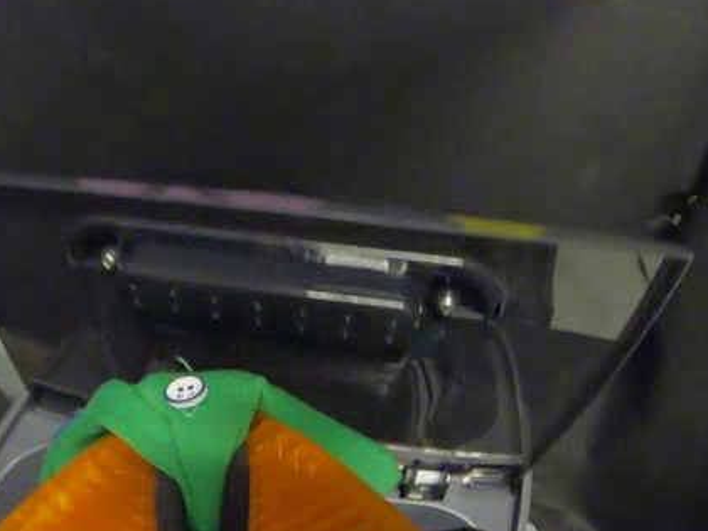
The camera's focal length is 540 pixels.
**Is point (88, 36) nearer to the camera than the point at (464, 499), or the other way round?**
the point at (464, 499)

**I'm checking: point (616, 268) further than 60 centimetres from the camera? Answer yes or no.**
no

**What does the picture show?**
An orange-fingered gripper with green, buttoned fabric at its tips is in front of a glossy black machine-like object.

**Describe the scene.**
Two orange gripper fingers reach in from the bottom of the view, with a piece of green fabric bearing a white button at their tips. Behind them is a glossy black object with a row of small marks and shiny metal parts, with some grey surfaces below it. The background is mostly dark.

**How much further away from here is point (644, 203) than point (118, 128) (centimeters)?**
11.5 centimetres

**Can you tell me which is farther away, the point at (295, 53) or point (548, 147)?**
point (548, 147)

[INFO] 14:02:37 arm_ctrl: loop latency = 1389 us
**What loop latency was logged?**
The logged loop latency was 1389 us.

